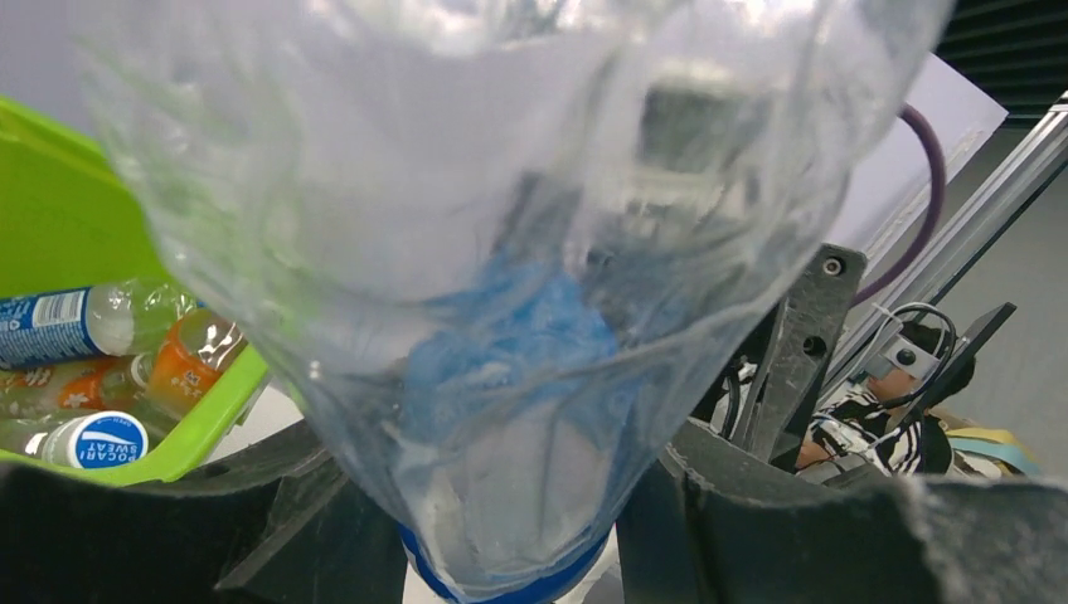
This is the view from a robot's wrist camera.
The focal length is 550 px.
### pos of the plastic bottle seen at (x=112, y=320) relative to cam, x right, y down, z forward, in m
(-0.323, 0.009, 0.416)

